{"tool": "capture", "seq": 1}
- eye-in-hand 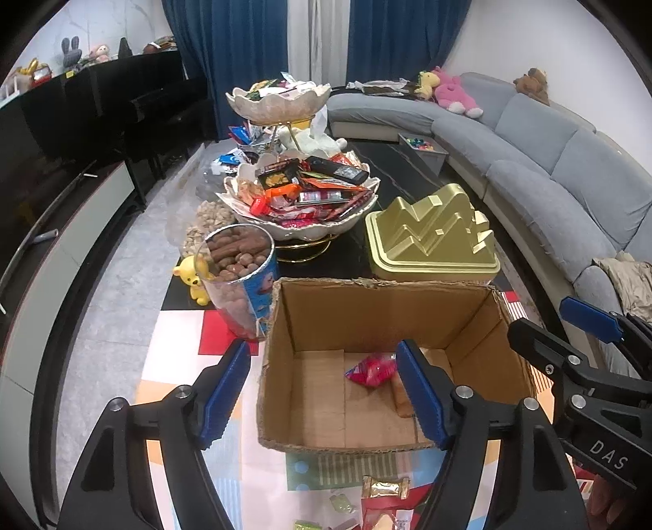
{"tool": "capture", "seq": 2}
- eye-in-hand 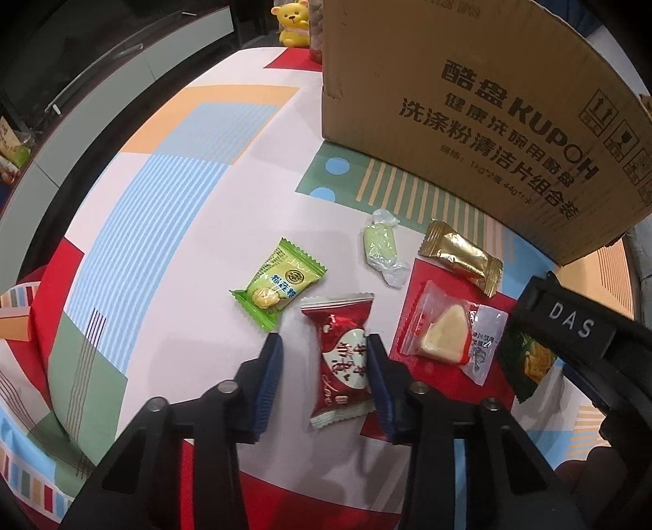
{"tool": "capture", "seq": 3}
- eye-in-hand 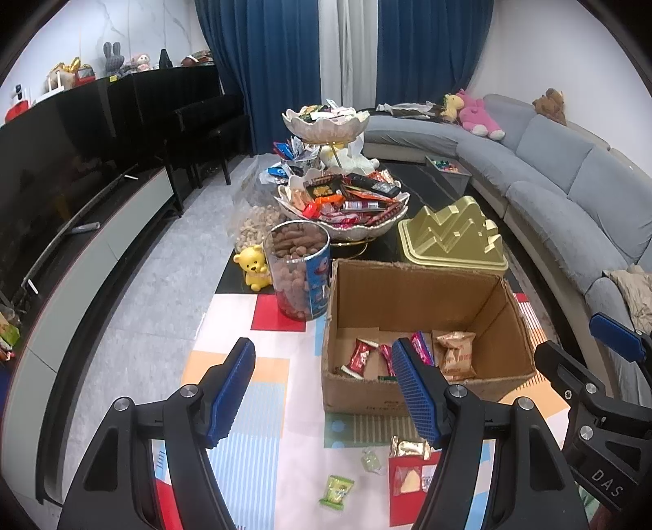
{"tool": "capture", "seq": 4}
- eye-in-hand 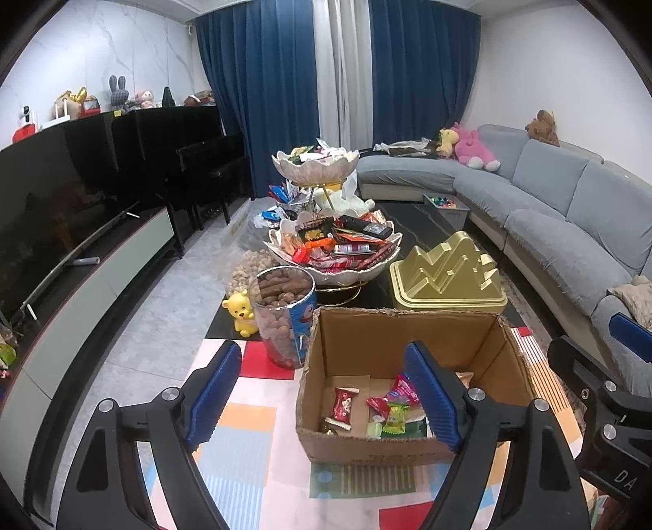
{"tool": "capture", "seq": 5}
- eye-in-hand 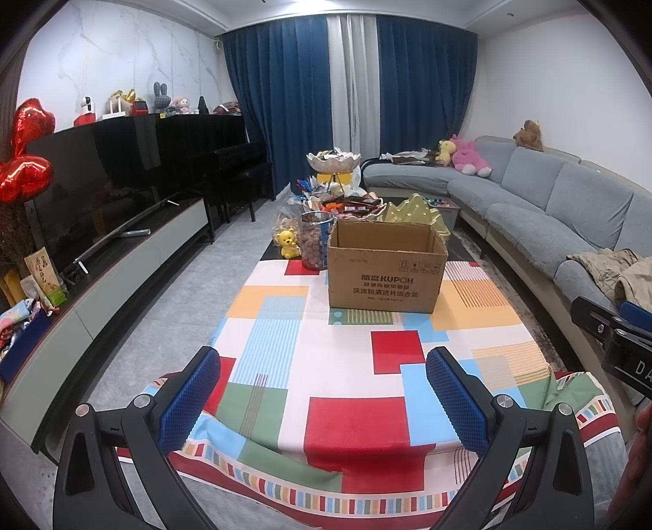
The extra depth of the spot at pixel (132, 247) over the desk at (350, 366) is 617 mm.
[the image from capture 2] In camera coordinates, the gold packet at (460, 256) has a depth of 133 mm.
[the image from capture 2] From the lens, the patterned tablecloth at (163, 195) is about 161 mm away.
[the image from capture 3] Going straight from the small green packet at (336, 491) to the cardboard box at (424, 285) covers 289 mm.
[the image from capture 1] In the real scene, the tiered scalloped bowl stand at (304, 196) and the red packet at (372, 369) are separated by 270 mm, point to point.
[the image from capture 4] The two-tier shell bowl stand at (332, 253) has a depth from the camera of 467 mm.
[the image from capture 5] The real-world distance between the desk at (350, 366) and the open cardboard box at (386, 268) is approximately 193 mm.
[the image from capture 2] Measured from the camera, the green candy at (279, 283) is 124 mm away.
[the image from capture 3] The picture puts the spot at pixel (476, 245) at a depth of 355 mm.
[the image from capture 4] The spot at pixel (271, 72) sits 1804 mm from the camera.
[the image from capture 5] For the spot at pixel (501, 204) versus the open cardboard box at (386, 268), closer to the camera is the open cardboard box at (386, 268).
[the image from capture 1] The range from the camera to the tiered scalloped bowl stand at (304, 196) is 376 mm.
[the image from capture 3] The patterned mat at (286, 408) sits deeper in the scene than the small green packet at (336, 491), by 95 mm.
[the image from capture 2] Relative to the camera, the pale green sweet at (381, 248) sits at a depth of 135 mm.
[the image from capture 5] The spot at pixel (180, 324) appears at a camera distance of 1108 mm.
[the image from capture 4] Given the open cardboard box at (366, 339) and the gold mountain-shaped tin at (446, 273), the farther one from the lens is the gold mountain-shaped tin.
